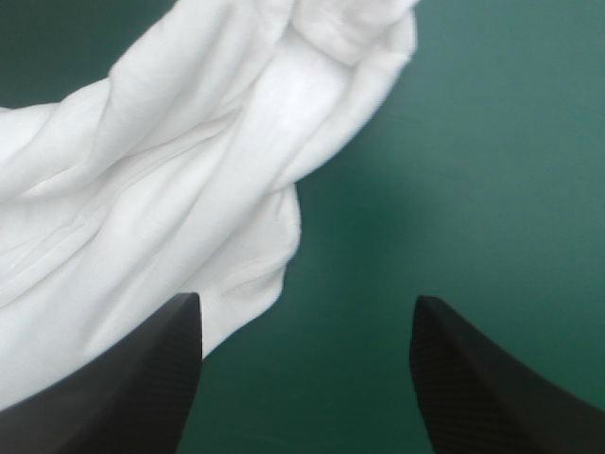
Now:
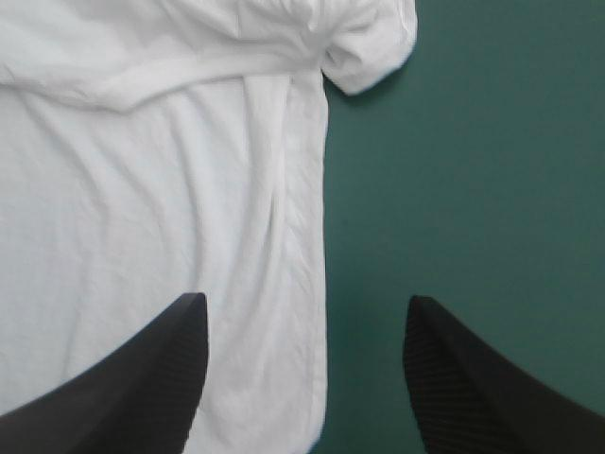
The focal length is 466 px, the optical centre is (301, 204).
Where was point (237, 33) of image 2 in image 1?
out of view
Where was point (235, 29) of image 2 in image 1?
out of view
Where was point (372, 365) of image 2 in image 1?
[347, 319]
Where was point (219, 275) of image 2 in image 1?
[104, 229]
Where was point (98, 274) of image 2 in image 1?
out of view
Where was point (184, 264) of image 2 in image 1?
[51, 217]
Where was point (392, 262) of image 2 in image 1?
[362, 171]
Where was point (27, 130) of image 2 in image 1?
out of view
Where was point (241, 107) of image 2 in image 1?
out of view
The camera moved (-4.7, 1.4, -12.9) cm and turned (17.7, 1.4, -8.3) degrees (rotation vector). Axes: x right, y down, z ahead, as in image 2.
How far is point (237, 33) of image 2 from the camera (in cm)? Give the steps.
Same point in image 1: out of view, so can't triangulate
Estimated depth ≈ 37.1 cm
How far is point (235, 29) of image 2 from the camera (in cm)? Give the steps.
Same point in image 1: out of view, so can't triangulate
Estimated depth ≈ 37.1 cm
